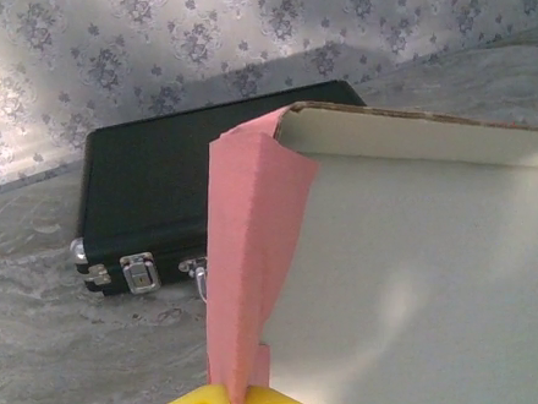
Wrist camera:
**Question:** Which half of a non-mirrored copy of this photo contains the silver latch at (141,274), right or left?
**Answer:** left

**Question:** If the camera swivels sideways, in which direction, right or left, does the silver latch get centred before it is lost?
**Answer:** left

